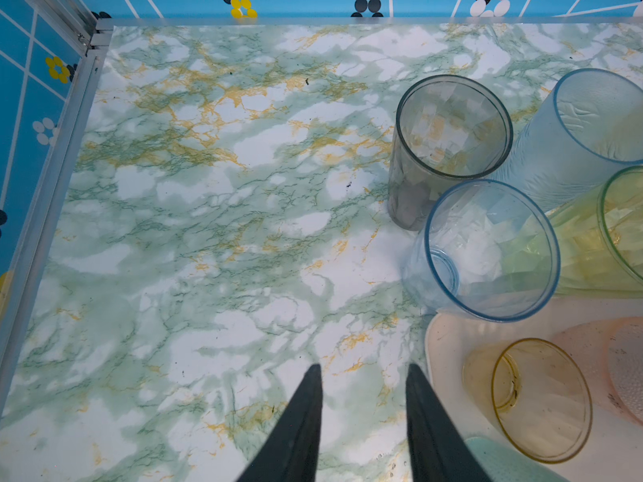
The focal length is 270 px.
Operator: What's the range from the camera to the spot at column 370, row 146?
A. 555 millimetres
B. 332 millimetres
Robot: B
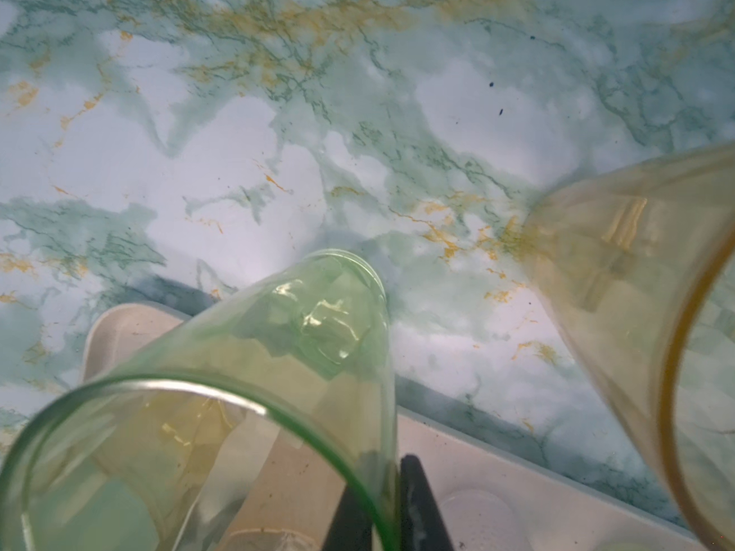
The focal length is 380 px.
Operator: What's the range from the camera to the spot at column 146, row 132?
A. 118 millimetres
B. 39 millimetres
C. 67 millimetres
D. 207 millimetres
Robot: D
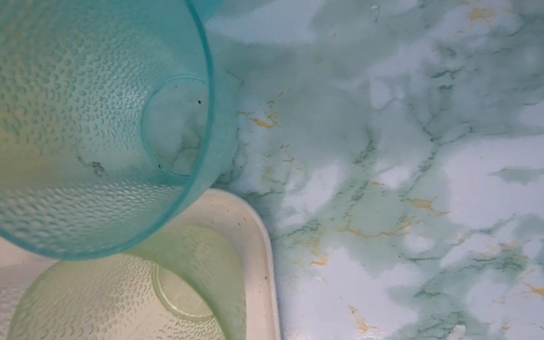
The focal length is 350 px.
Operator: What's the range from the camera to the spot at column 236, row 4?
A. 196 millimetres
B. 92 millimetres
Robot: A
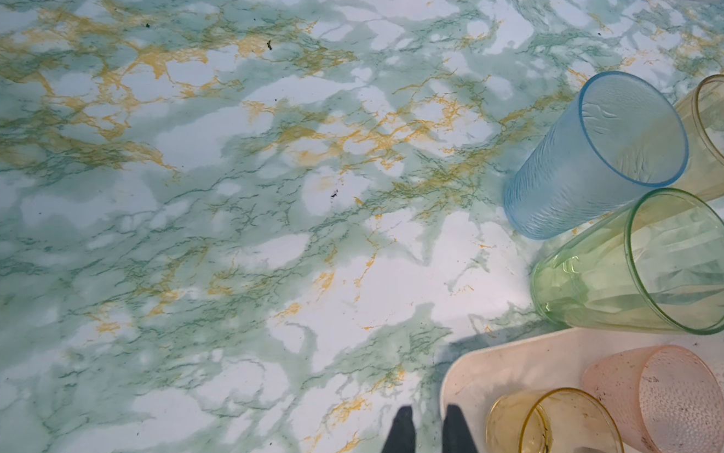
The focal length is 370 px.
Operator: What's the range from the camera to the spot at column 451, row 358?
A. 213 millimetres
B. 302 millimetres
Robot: B
